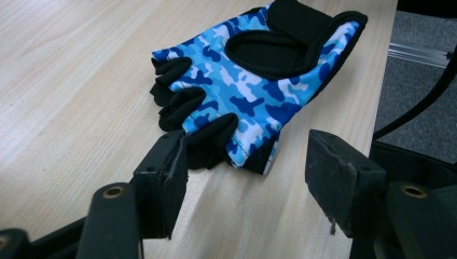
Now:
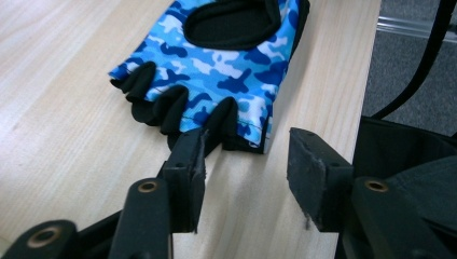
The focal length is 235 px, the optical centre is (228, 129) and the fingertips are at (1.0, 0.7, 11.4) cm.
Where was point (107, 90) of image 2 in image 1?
[130, 102]
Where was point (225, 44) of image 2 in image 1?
[254, 68]
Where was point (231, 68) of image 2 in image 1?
[249, 91]
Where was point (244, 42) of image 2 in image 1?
[270, 72]
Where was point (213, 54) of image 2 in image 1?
[241, 72]
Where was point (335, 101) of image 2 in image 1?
[347, 127]
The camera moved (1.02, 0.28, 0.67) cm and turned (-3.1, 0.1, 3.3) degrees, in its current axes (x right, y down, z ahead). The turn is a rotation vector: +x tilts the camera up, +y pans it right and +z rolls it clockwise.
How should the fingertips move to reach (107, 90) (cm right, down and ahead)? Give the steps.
In image 1: (130, 102)
Lens distortion: small
Corrected for the turn = (130, 102) rotated by (3.1, -0.1, -3.3) degrees = (127, 95)
Parallax in x = 127 − 107 = 20 px
Pixels from centre = 127 − 228 = -101 px
Depth = (focal length × move right − pixels from centre × move ahead) ÷ parallax = (235 × 1.02 − (-101) × 0.67) ÷ 20 = (239.7 − (-67.67)) ÷ 20 = 307.37 ÷ 20 = 15.4 cm
Right of the camera = (x − centre x) × depth ÷ focal length = (107 − 228) × 15.4 ÷ 235 = -7.9 cm
Down from the camera = (y − centre y) × depth ÷ focal length = (90 − 129) × 15.4 ÷ 235 = -2.6 cm
Offset = (right, down, depth) − fingertips = (-7.9, -2.6, 15.4) − (1.0, 0.7, 11.4) = (-8.9, -3.3, 4.0) cm
Would closing now pinch that exact spot? no
